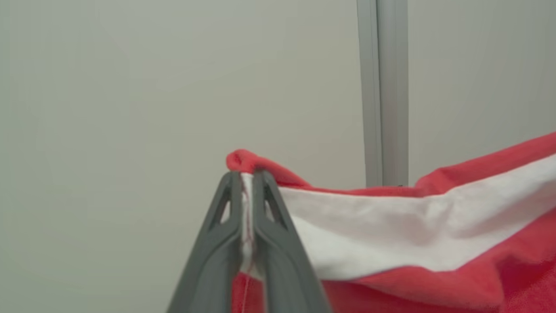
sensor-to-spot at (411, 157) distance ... 46 cm
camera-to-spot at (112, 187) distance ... 35 cm
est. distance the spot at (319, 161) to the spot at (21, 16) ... 36 cm
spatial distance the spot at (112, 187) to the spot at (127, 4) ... 20 cm
